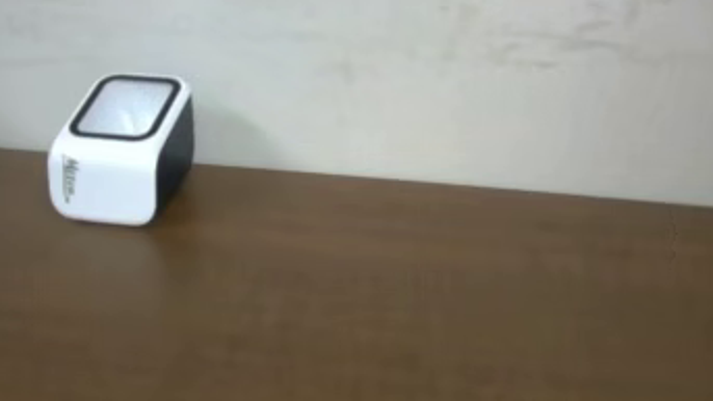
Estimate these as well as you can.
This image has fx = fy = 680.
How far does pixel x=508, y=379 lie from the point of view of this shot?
I'd say 15.1 in.
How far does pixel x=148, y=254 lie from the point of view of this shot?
I'd say 19.4 in.
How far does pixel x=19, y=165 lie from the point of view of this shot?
I'd say 25.0 in.
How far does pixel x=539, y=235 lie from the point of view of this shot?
I'd say 21.4 in.
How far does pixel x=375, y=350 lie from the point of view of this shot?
I'd say 15.8 in.
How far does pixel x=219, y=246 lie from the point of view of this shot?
I'd say 19.9 in.
